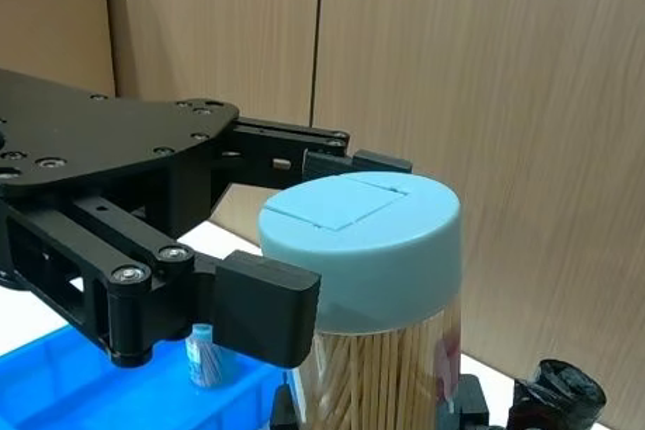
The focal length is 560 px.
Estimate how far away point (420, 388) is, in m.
0.123
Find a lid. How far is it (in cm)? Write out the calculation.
Position in the image: (378, 233)
Opposite edges: (263, 252), (460, 252)
Apparent span = 460 - 263 = 197 px
Real span ≈ 4.1 cm
Distance from the camera = focal length × real span / apparent span = 560 × 4.1 / 197 = 11.7 cm
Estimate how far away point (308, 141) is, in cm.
17.7
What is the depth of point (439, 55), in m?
0.544
